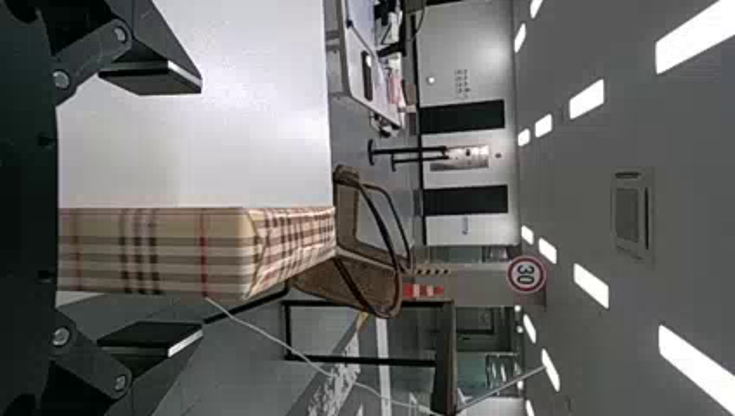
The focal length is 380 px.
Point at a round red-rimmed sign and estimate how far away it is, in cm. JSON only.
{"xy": [527, 271], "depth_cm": 449.3}
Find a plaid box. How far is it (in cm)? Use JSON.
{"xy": [203, 252], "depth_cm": 12.2}
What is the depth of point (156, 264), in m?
0.125
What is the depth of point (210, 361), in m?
1.530
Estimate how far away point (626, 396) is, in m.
3.960
